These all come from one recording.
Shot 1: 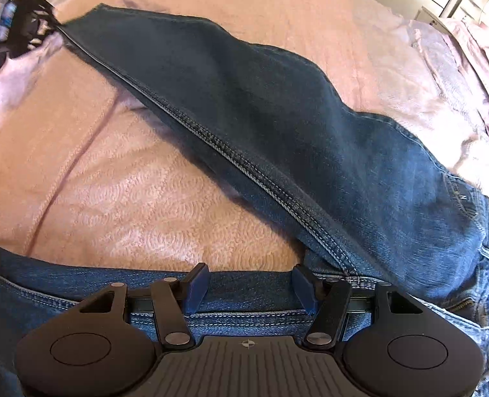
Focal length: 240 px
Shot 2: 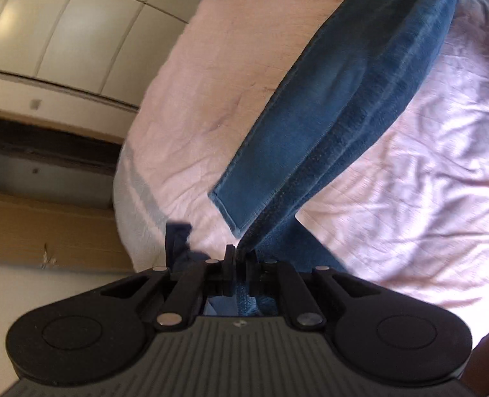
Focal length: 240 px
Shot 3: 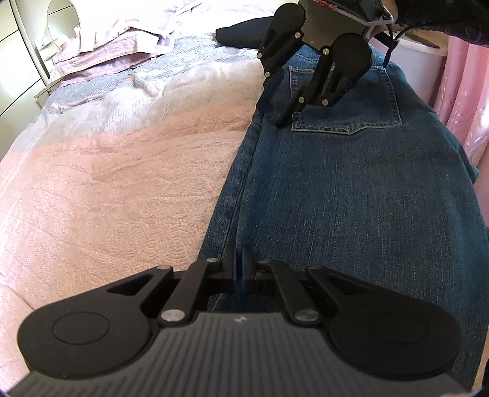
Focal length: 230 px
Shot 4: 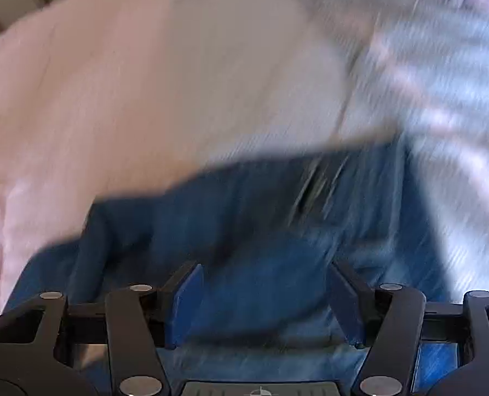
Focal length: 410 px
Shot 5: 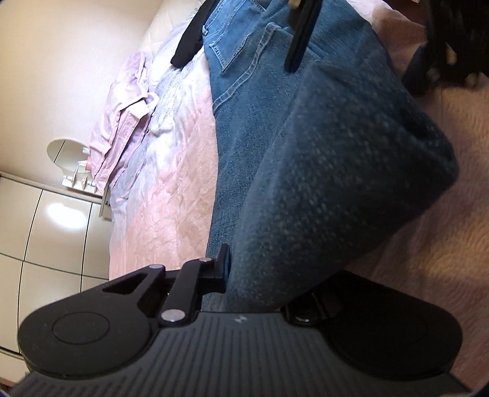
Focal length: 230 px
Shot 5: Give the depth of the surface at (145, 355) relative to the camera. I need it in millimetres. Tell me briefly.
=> 45 millimetres.
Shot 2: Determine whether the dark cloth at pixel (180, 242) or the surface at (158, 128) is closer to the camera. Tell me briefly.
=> The dark cloth at pixel (180, 242) is nearer the lens.
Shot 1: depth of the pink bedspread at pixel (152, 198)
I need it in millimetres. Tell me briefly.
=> Approximately 203 millimetres.
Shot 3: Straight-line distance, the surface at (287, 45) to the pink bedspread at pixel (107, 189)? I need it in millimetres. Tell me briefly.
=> Around 302 millimetres.
